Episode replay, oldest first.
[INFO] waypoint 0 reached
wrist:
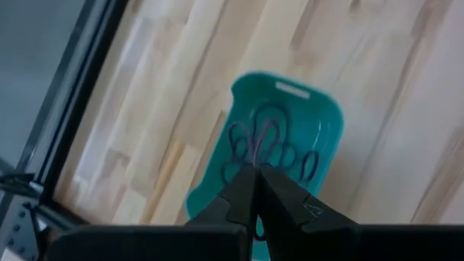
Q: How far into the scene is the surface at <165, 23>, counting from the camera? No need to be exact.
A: 32 centimetres
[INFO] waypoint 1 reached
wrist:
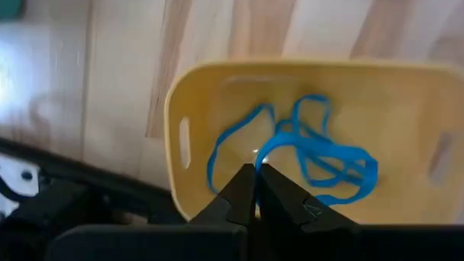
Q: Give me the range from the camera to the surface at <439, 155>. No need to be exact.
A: 18 centimetres
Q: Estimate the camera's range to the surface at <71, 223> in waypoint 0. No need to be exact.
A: 31 centimetres
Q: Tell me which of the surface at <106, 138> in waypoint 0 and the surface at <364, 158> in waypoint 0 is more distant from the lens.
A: The surface at <106, 138> in waypoint 0
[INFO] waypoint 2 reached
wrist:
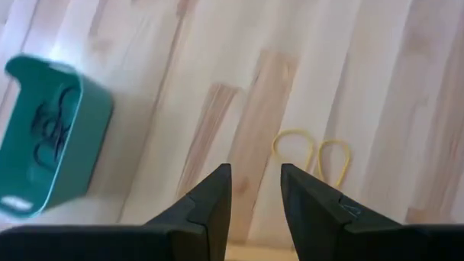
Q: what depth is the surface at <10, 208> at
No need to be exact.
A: 25 centimetres
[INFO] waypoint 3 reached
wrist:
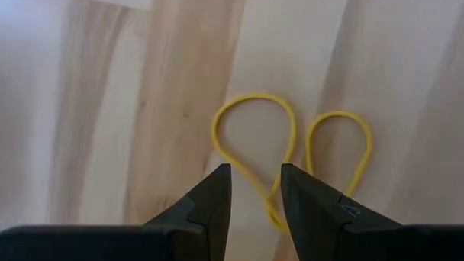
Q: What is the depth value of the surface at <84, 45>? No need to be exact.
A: 12 centimetres
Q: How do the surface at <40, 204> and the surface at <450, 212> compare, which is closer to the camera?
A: The surface at <450, 212>
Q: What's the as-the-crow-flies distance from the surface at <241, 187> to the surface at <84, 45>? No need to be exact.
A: 11 centimetres
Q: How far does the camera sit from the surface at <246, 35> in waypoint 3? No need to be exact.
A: 11 centimetres
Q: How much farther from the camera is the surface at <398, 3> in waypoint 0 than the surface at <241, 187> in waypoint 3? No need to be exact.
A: 12 centimetres
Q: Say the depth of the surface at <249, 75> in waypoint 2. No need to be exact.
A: 27 centimetres
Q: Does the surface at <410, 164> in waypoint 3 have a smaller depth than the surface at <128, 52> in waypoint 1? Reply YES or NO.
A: YES
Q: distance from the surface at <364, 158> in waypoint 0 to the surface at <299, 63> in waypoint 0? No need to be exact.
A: 12 centimetres
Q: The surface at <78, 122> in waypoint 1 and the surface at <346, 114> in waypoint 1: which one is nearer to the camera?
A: The surface at <346, 114> in waypoint 1
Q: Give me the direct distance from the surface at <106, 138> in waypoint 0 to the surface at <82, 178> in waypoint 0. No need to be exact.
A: 7 centimetres
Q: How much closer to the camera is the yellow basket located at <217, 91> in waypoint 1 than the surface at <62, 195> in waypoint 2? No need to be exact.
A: 7 centimetres
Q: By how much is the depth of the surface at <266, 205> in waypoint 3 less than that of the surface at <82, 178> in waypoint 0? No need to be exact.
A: 21 centimetres
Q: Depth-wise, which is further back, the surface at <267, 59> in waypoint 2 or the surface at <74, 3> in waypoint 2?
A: The surface at <74, 3> in waypoint 2
